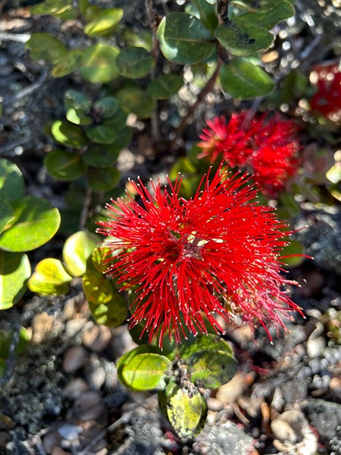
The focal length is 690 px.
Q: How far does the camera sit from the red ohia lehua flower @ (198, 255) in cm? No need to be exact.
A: 25
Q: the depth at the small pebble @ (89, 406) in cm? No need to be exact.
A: 28
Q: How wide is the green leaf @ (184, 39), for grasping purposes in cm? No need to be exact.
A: 2
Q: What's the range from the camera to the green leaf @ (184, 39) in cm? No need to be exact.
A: 26
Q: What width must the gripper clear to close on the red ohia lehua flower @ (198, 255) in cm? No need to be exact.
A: 7
